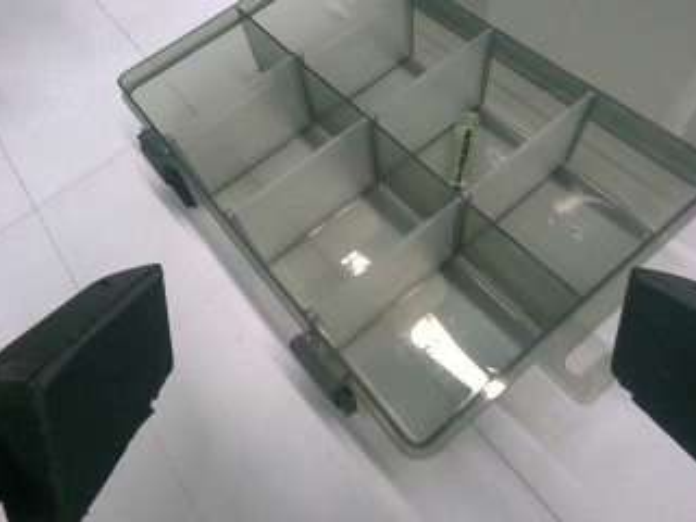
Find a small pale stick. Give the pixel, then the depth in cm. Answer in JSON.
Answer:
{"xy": [464, 148], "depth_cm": 20.2}

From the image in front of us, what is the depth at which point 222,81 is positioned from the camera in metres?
0.24

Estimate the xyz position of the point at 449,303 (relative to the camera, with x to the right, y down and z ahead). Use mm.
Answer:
(39, 16, 180)

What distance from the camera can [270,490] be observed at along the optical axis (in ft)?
0.53

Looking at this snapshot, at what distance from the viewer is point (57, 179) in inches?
9.43

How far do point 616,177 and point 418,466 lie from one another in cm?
14.0

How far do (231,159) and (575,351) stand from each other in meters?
0.16

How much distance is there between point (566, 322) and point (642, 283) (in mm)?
48

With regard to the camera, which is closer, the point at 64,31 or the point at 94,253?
the point at 94,253

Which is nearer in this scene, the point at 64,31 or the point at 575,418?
the point at 575,418

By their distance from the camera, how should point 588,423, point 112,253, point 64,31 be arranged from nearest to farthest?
point 588,423 → point 112,253 → point 64,31

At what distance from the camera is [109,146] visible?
0.24 metres

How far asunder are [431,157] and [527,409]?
0.365ft

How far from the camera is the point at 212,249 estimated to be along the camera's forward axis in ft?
0.68

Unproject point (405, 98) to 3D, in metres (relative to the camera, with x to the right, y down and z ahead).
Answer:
(0.022, -0.062, 0.181)

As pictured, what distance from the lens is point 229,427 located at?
6.82 inches

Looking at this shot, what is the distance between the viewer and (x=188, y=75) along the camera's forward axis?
0.22 metres

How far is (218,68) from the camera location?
23.0cm
